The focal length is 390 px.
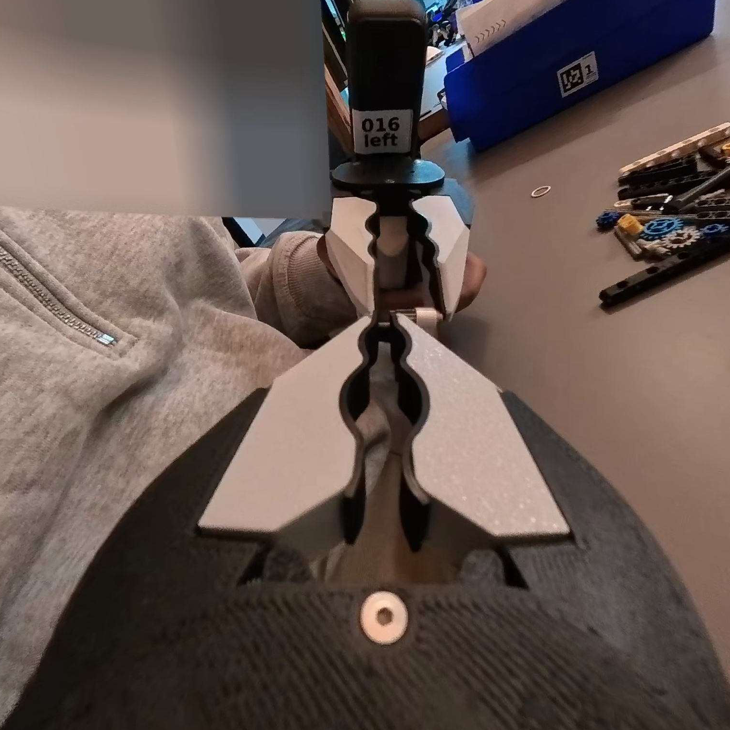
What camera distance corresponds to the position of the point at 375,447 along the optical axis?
22.5cm

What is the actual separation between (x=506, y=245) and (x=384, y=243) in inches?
4.91

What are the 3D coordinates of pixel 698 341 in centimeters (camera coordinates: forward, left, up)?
(16.6, -15.1, 1.1)

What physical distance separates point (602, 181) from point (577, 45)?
0.234m

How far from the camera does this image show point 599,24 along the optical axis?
0.386 meters

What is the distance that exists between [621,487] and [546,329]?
0.338ft

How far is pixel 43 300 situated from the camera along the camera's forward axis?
0.182 meters

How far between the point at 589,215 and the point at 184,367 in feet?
0.976

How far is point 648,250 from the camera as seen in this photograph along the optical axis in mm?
210

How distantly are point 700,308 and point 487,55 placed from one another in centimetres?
40.9

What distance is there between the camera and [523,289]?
0.258m

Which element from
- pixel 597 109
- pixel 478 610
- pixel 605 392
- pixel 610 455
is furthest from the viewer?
pixel 597 109

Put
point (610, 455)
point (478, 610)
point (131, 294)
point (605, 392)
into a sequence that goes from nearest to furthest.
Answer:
point (478, 610) → point (610, 455) → point (605, 392) → point (131, 294)

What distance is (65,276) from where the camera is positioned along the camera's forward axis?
7.69 inches

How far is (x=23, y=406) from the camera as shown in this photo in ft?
0.501

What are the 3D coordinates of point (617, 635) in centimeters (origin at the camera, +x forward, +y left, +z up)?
(5.1, -3.4, -3.6)

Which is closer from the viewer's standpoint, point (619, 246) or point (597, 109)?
point (619, 246)

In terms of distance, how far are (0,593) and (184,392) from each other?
103 mm

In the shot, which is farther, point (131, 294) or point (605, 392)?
point (131, 294)

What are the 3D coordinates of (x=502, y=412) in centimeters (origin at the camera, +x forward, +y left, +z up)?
(8.7, -3.2, -1.0)

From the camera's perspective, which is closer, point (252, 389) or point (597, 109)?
point (252, 389)

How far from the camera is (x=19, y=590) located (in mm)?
148

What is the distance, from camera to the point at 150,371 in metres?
0.205
